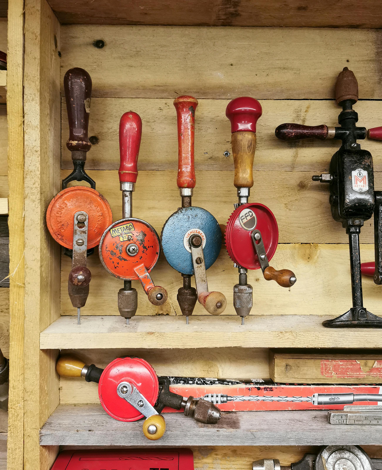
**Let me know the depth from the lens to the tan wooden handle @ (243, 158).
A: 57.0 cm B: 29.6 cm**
A: 57.0 cm

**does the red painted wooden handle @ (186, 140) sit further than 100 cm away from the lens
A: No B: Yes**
A: No

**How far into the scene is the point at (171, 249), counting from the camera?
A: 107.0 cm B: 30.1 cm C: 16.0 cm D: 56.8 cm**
D: 56.8 cm

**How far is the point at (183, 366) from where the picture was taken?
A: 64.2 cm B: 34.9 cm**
A: 64.2 cm

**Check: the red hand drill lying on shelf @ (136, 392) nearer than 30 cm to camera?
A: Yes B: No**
B: No

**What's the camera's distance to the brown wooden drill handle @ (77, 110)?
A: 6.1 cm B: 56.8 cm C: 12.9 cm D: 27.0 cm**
B: 56.8 cm

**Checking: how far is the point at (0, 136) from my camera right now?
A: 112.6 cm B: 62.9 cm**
B: 62.9 cm

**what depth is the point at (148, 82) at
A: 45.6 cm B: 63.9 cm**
B: 63.9 cm

